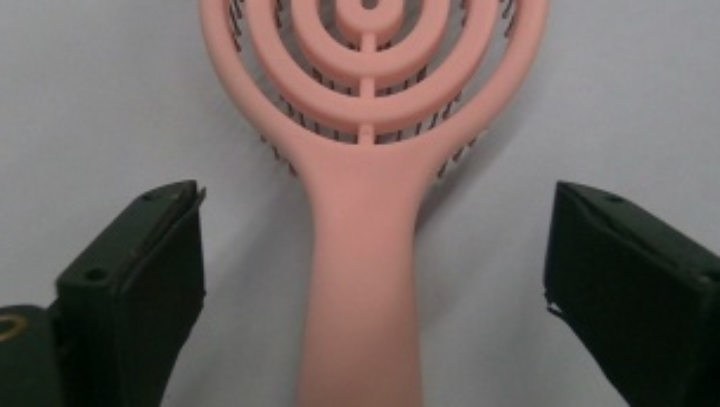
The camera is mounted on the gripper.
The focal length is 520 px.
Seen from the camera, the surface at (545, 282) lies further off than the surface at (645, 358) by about 0.039 m.
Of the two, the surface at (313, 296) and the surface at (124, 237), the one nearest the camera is the surface at (124, 237).
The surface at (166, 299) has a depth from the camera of 0.077 m.
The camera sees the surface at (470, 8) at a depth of 0.109 m.
